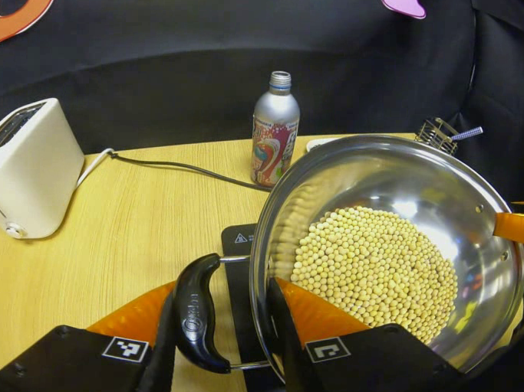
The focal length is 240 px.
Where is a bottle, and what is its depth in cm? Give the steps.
Location: (275, 129)
Edges: (253, 129), (296, 130)
Size in the image = sqrt((296 - 253)^2 + (130 - 129)^2) = 43 px
True size ≈ 5.3 cm
Depth = focal length * true size / size in the image = 240 * 5.3 / 43 = 29.6 cm
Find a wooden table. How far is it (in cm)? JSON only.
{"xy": [113, 244], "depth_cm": 27.5}
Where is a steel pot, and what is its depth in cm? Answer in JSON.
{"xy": [404, 183], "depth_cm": 19.1}
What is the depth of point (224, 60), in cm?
45.2
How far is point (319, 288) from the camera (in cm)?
15.4
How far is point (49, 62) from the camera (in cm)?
34.4
